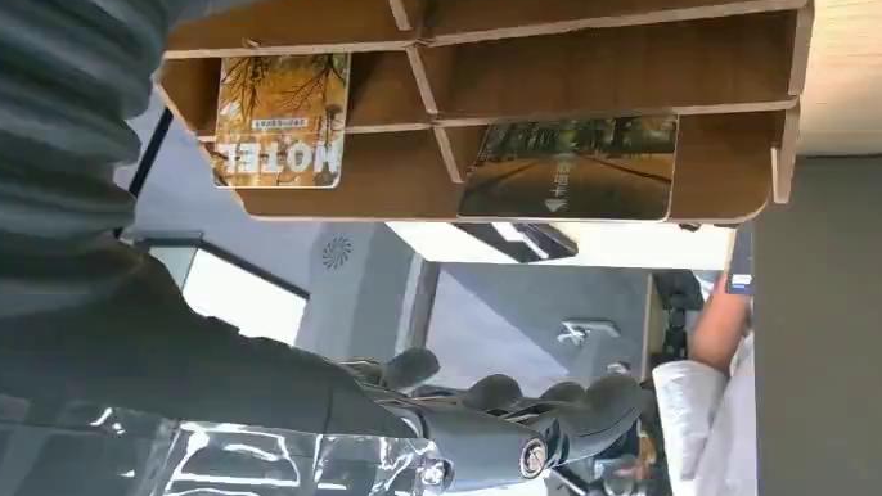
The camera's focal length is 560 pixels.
Question: wondering how long the cards at (567,166) is
I need it in cm. Return JSON.
Answer: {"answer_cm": 5.3}

Question: How far apart, point to point, are the cards at (567,166) and the wooden rack at (733,98)? I need it in cm. Return JSON.
Answer: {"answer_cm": 4.5}

